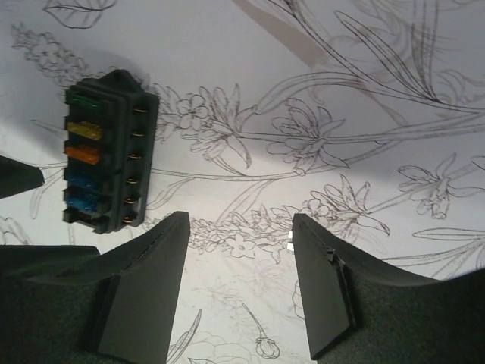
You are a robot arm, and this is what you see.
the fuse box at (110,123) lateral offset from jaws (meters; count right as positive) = -0.070
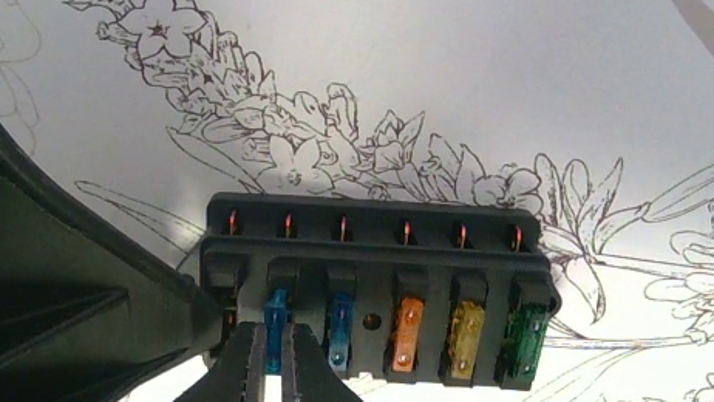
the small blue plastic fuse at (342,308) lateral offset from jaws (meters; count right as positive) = 0.021
